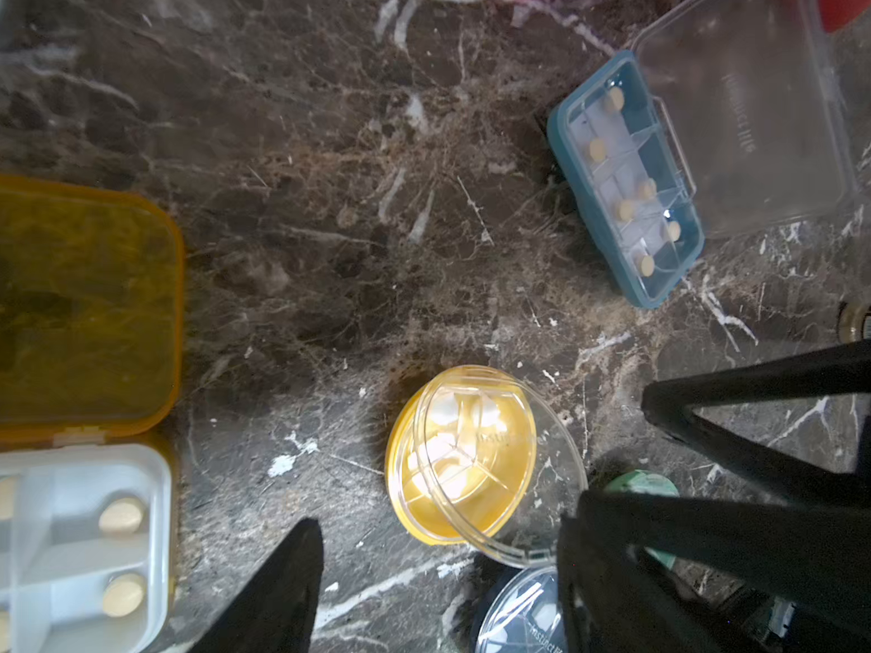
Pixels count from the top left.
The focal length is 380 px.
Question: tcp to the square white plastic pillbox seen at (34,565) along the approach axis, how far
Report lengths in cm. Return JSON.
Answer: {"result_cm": 0.9}

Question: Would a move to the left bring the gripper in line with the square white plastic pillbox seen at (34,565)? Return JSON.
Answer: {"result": true}

